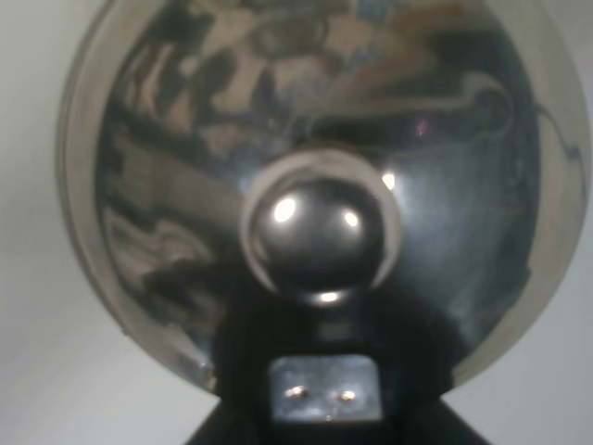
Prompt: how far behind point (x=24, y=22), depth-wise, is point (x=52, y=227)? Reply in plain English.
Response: In this image, point (x=52, y=227) is behind point (x=24, y=22) by roughly 3.1 cm.

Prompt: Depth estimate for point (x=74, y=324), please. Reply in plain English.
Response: The distance between the lens and point (x=74, y=324) is 21.4 cm.

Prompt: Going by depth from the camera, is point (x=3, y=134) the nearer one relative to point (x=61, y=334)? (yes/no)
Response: Yes.

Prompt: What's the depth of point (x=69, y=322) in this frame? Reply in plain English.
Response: Along the camera's viewing axis, point (x=69, y=322) is 21.1 cm out.

